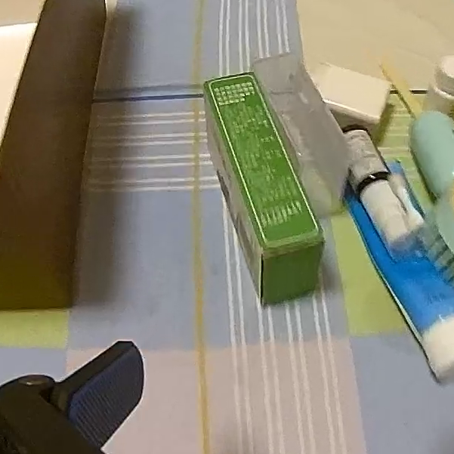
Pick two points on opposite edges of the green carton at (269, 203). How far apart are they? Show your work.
Real size ~ 12.6 cm
Opposite edges: (226, 76), (300, 295)
Size in the image = sqrt((300 - 226)**2 + (295 - 76)**2) = 231 px
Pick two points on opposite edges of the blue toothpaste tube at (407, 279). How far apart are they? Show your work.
Real size ~ 2.8 cm
Opposite edges: (388, 290), (433, 265)
Size in the image = sqrt((433 - 388)**2 + (290 - 265)**2) = 51 px
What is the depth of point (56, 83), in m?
0.262
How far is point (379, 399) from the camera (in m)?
0.268
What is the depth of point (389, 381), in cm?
27.4
